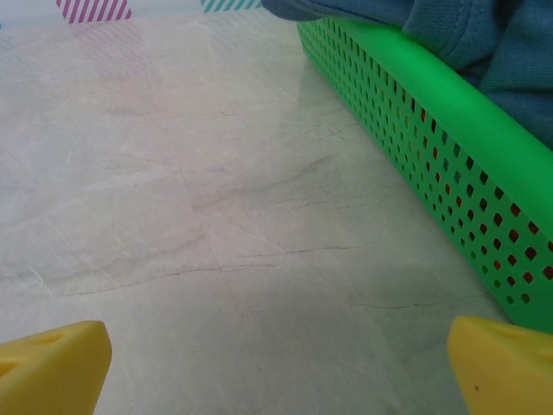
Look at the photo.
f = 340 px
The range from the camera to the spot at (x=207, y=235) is 195 millimetres.
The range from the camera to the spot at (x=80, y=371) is 81 millimetres.
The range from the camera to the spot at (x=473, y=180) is 127 millimetres.
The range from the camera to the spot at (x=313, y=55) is 277 millimetres.
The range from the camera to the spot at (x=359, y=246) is 180 millimetres.
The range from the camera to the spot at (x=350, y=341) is 151 millimetres.
